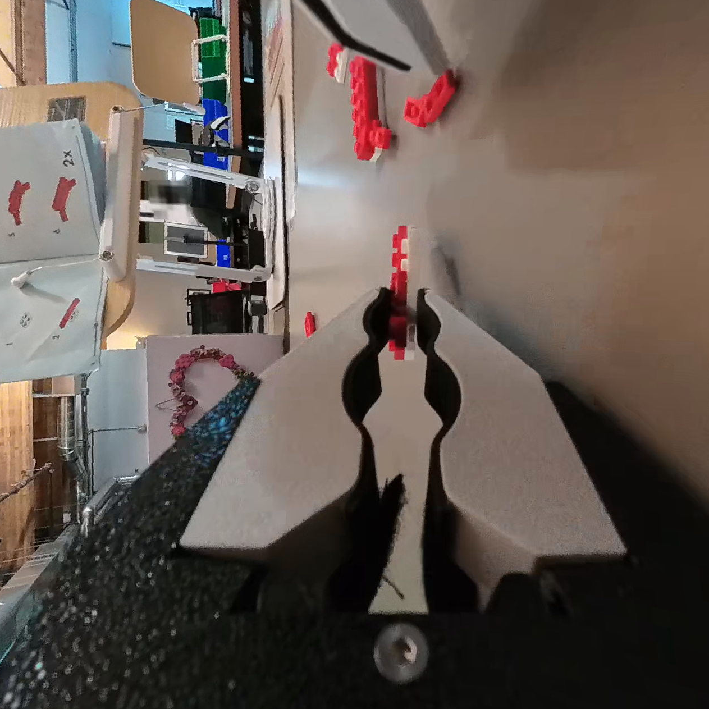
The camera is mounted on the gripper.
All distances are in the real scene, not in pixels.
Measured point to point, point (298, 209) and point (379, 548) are 309 mm apart.
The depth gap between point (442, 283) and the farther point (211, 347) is 347 mm.
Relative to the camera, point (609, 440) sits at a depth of 78 mm.
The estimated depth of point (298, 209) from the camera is 417 mm.
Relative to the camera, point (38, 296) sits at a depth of 462 mm.
